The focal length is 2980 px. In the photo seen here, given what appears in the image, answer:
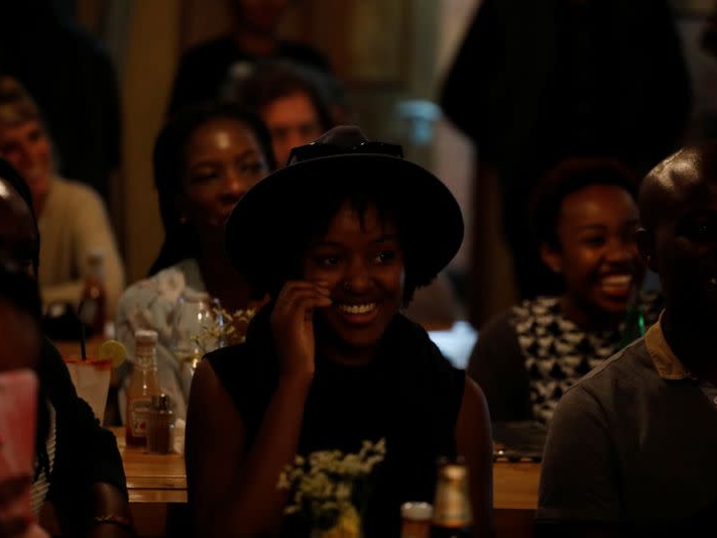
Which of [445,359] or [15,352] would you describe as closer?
[15,352]

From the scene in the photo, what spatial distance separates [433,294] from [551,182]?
11.4 ft

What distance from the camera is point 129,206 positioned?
1545 cm

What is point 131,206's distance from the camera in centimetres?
1542

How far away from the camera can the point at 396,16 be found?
16668mm

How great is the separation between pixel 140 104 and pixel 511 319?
7.24 metres

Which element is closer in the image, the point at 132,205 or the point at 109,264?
the point at 109,264

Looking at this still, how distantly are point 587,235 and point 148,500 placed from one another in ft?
8.68

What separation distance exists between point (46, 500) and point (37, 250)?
475 millimetres

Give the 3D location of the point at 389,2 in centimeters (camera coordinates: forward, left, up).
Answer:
(1657, -17, 148)

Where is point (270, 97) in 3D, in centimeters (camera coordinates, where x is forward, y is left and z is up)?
(1095, 32, 63)

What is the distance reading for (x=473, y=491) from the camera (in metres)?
5.63

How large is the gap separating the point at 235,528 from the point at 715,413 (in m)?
1.01

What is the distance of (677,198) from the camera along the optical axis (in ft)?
19.1

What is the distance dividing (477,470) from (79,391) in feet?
4.20

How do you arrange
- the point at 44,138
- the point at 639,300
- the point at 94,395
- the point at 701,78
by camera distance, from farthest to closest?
the point at 701,78 > the point at 44,138 > the point at 639,300 > the point at 94,395

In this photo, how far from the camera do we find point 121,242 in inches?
608

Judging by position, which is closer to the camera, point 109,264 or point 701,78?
point 109,264

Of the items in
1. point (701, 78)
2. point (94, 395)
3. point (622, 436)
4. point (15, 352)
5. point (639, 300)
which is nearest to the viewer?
point (15, 352)

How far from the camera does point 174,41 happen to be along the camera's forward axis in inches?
615

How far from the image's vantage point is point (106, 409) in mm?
7474

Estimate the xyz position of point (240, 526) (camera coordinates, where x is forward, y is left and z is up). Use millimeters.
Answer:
(5273, 209, -455)

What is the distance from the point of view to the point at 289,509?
4.61 metres
